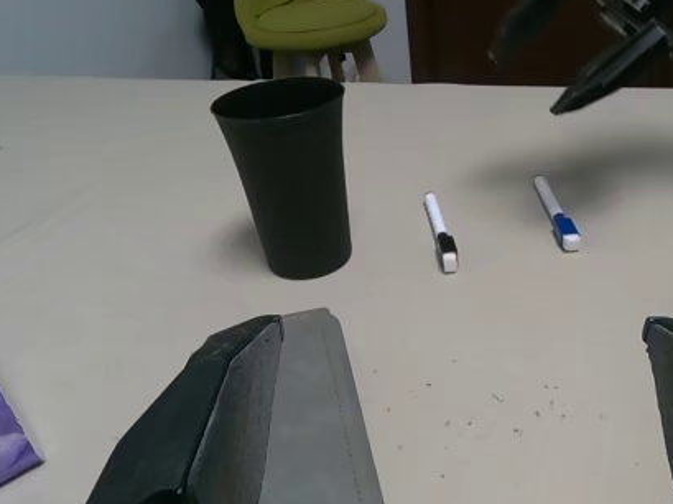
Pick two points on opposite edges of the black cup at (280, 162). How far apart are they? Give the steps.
True size ≈ 12.9 cm
Endpoints: (276, 80), (286, 277)
Apparent size = √((286 − 276)² + (277 − 80)²) = 197 px
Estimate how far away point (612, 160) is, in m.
0.540
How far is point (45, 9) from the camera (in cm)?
157.5
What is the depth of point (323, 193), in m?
0.401
